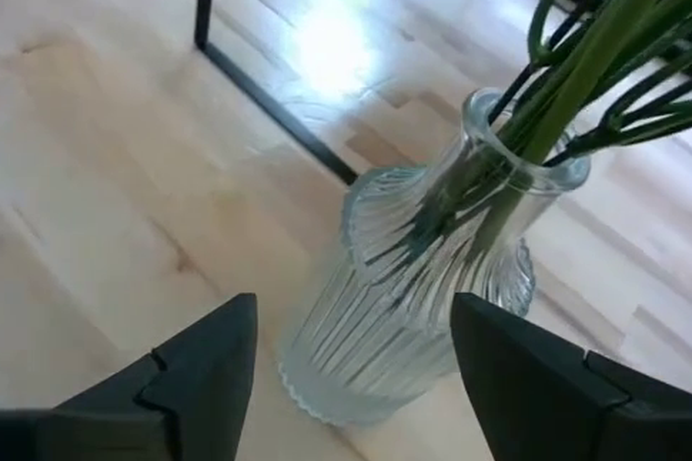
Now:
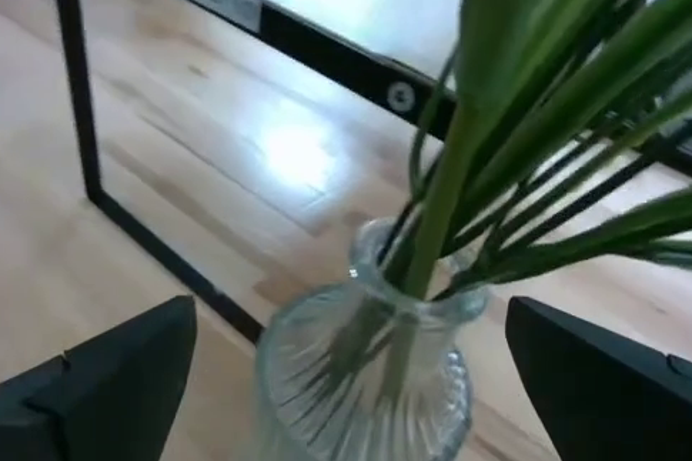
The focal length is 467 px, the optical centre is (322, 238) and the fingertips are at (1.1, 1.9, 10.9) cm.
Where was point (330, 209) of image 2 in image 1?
[407, 86]
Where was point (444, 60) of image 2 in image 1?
out of view
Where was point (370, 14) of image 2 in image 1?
out of view
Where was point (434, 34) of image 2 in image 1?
out of view
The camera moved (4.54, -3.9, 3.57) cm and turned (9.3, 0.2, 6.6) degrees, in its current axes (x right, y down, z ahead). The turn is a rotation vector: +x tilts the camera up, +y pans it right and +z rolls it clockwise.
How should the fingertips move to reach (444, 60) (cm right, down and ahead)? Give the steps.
Same point in image 1: out of view, so can't triangulate
Depth by eye ≈ 12.9 cm
Right of the camera = (x - centre x) · depth / focal length = (444 - 322) · 12.9 / 467 = 3.4 cm
Down from the camera = (y - centre y) · depth / focal length = (60 - 238) · 12.9 / 467 = -4.9 cm
Offset = (right, down, depth) - fingertips = (3.4, -4.9, 12.9) - (1.1, 1.9, 10.9) = (2.3, -6.8, 2.0) cm
Between the fingers? no
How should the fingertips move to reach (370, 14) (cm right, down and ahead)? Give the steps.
Same point in image 1: out of view, so can't triangulate
Depth by eye ≈ 13.7 cm
Right of the camera = (x - centre x) · depth / focal length = (370 - 322) · 13.7 / 467 = 1.4 cm
Down from the camera = (y - centre y) · depth / focal length = (14 - 238) · 13.7 / 467 = -6.6 cm
Offset = (right, down, depth) - fingertips = (1.4, -6.6, 13.7) - (1.1, 1.9, 10.9) = (0.3, -8.5, 2.8) cm
Between the fingers? no
